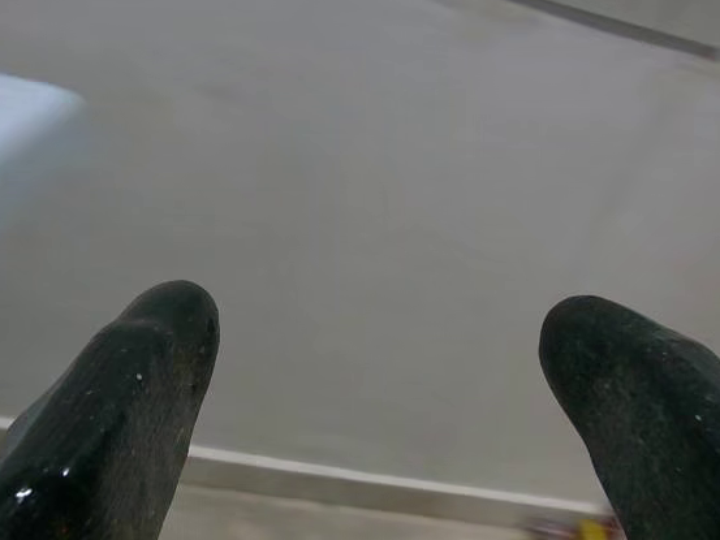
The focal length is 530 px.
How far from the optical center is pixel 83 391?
6.2 centimetres

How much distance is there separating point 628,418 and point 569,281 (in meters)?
0.688

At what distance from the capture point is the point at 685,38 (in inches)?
21.18

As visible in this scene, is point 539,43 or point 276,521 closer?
point 539,43

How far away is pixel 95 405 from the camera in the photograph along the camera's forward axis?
0.061 meters

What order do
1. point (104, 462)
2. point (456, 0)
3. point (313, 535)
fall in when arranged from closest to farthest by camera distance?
point (104, 462) < point (456, 0) < point (313, 535)

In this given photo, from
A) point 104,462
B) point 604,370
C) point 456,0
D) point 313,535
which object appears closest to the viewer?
point 104,462

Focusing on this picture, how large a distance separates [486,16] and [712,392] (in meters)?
0.539

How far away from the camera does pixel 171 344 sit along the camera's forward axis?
7.6 cm

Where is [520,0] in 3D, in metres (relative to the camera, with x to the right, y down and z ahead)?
(0.156, -0.263, 0.520)

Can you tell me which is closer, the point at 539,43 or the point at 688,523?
the point at 688,523

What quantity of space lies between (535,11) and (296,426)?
68.0 cm

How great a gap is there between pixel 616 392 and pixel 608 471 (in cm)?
1.3

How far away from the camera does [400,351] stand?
791 millimetres

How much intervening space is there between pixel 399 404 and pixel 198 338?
0.787 metres

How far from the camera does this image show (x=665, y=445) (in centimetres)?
6.9

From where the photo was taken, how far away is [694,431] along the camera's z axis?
64mm

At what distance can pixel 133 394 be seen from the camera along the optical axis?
0.211 ft

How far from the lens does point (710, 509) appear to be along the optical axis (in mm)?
62

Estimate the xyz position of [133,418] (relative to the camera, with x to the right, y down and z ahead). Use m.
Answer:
(-0.027, 0.018, 0.063)

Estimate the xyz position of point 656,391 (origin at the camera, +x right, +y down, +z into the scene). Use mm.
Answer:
(39, 16, 72)

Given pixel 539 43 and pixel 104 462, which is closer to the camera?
pixel 104 462

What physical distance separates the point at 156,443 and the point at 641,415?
0.066 meters
